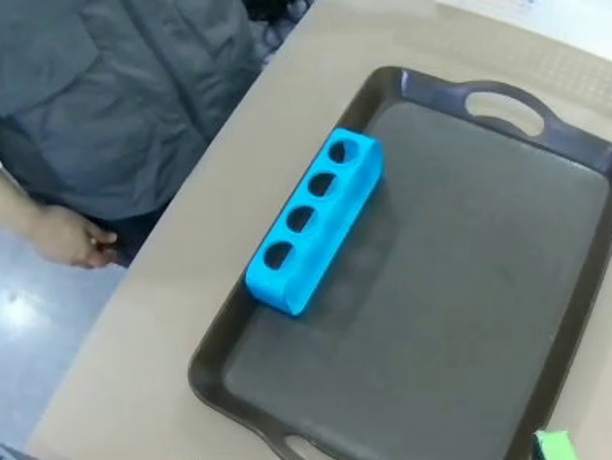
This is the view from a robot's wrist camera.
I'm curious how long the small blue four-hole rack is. approx. 174 millimetres
